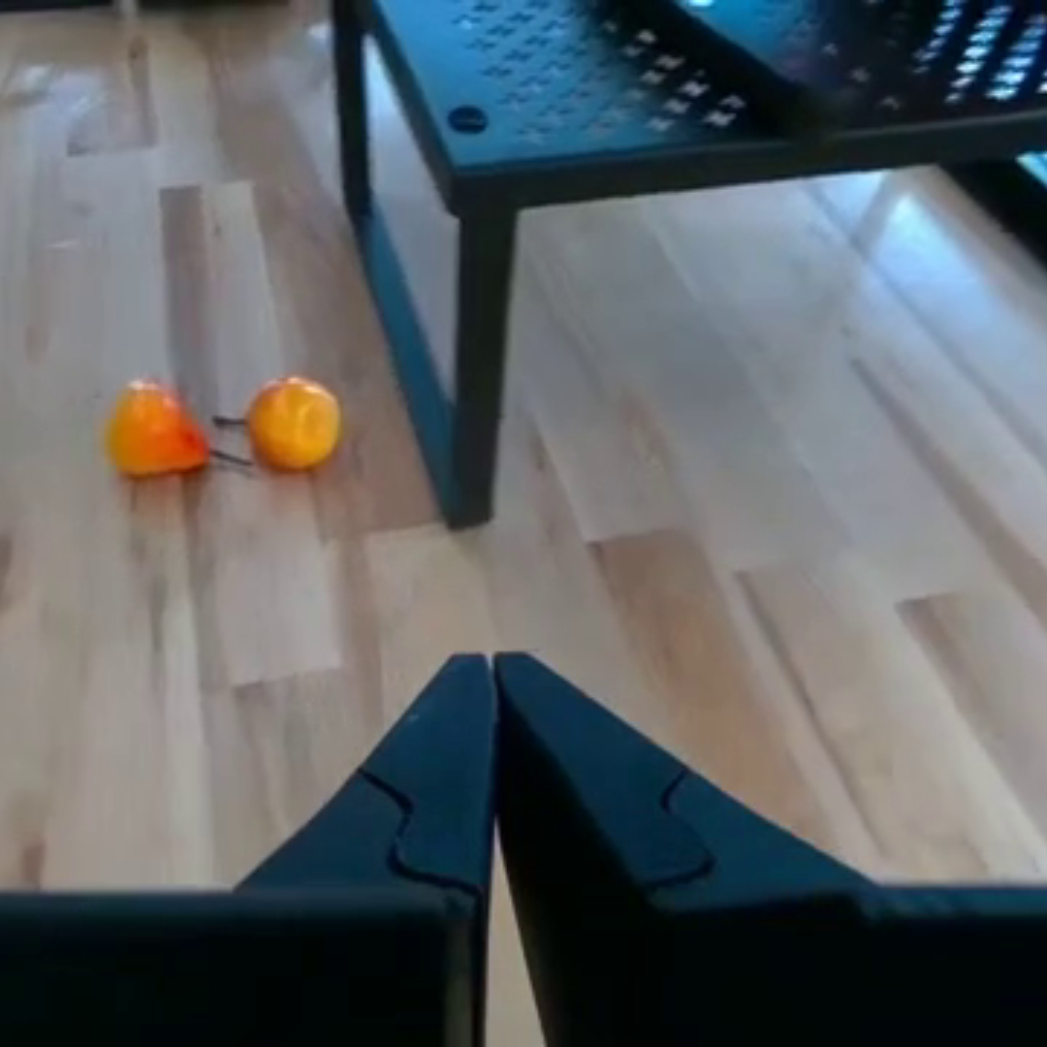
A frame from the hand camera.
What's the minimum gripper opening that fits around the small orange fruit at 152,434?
0.03 m

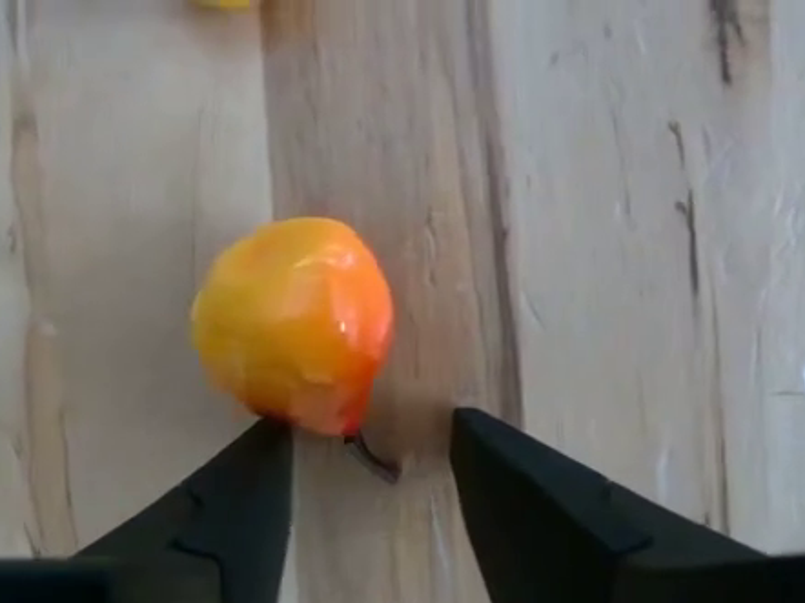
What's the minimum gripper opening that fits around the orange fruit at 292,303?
0.03 m

